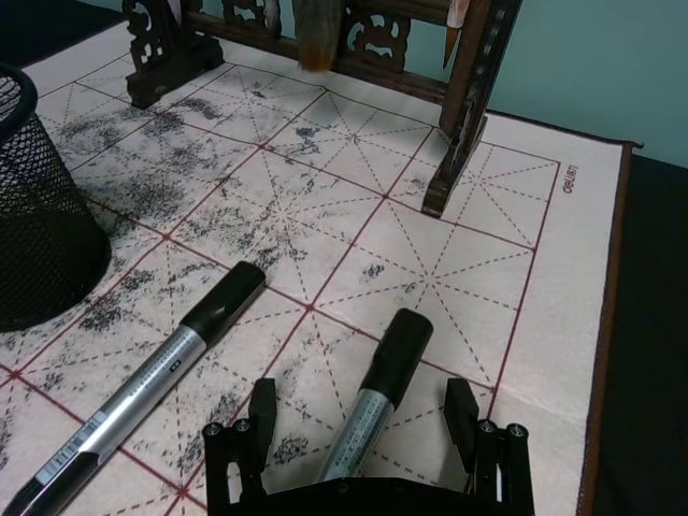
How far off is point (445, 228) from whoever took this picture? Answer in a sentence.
Looking through the camera, point (445, 228) is about 268 mm away.

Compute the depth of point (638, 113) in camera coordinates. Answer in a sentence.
Point (638, 113) lies at roughly 320 mm from the camera.

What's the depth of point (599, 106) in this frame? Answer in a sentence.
From the viewpoint of this photo, point (599, 106) is 329 mm away.

